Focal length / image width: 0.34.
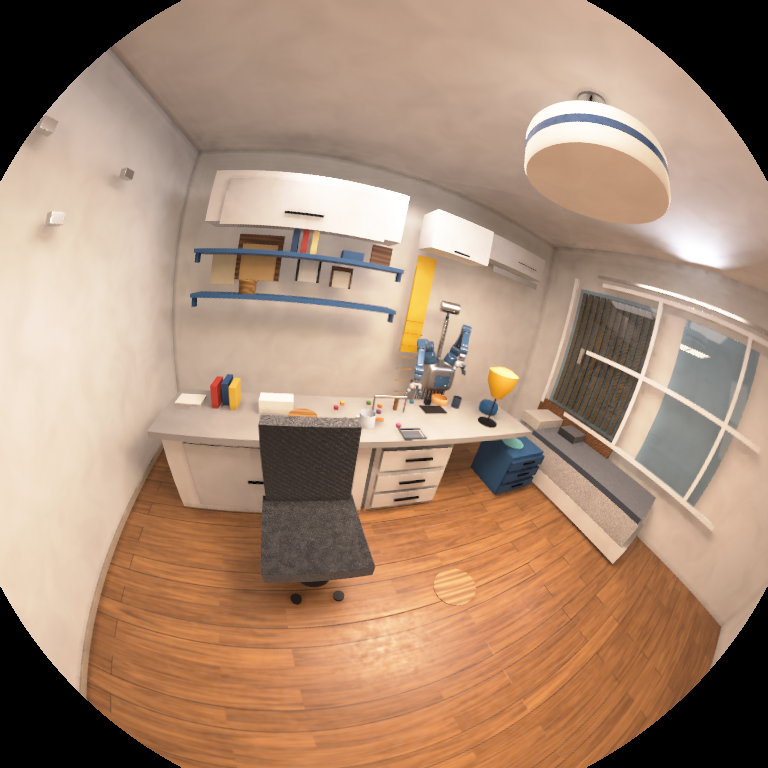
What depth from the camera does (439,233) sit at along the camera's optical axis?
6.679 feet

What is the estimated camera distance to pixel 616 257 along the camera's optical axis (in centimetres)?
209.1

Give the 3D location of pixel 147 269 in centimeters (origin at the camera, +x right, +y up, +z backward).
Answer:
(-195.4, 94.6, -138.0)

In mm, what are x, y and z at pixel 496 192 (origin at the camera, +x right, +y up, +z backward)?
(1183, 2013, -2055)

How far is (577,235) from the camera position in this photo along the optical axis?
225.6 cm

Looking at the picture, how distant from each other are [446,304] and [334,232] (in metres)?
1.305

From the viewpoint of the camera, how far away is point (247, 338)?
2.415 metres

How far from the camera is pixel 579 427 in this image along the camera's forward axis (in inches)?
102.46

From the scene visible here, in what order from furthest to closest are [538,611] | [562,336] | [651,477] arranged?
[562,336], [651,477], [538,611]

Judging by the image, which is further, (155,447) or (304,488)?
(155,447)

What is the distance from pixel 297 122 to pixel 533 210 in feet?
8.324

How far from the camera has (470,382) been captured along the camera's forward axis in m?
3.502

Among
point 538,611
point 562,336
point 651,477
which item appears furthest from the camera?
point 562,336

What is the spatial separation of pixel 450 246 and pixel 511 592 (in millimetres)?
2885

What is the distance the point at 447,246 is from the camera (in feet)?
6.908

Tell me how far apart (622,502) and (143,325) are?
4.422 m

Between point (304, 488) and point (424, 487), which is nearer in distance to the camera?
point (304, 488)

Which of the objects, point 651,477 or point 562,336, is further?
point 562,336

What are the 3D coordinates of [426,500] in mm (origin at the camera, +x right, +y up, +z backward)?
(368, -1008, -2092)

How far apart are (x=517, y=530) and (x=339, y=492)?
1.708 metres

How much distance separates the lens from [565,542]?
171.3 centimetres

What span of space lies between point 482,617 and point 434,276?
10.402 ft

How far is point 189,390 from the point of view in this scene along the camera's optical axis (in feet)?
5.499
